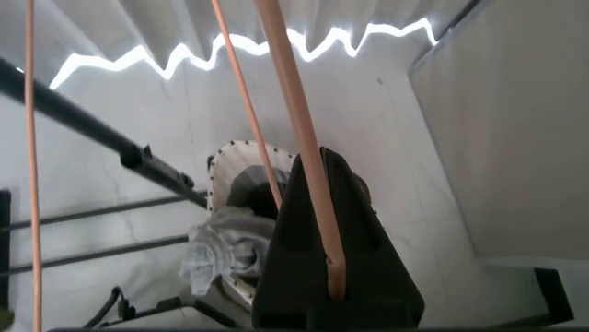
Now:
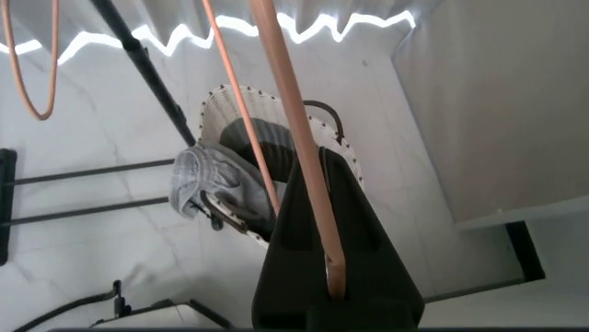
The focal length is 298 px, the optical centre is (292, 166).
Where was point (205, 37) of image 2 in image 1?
[207, 58]
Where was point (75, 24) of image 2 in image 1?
[64, 46]
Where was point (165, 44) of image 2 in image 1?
[163, 67]
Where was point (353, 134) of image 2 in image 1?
[369, 161]
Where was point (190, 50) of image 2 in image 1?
[190, 71]
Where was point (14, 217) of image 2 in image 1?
[12, 265]
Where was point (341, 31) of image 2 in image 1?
[356, 47]
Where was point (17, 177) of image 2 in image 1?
[13, 220]
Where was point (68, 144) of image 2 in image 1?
[65, 182]
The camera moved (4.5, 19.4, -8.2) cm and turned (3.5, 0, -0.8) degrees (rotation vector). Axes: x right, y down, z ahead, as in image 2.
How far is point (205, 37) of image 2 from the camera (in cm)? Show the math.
In image 1: (207, 58)
Lens distortion: small
With the camera's turn undone = (207, 58) rotated by (-3.5, 0, 0.8) degrees = (210, 77)
Shift in y = 77 − 37 = 40 px
Pixels from centre = 77 − 166 = -89 px
Depth = (focal length × move down − pixels from centre × move ahead) / shift = (298 × 19.4 − (-89) × (-8.2)) / 40 = (5781.2 − 729.8) / 40 = 5051.4 / 40 = 126.3 cm
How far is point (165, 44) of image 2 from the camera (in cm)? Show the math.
In image 1: (163, 67)
Lens distortion: small
With the camera's turn undone = (163, 67) rotated by (-3.5, 0, 0.8) degrees = (167, 85)
Shift in y = 85 − 44 = 41 px
Pixels from centre = 85 − 166 = -81 px
Depth = (focal length × move down − pixels from centre × move ahead) / shift = (298 × 19.4 − (-81) × (-8.2)) / 41 = (5781.2 − 664.2) / 41 = 5117 / 41 = 124.8 cm
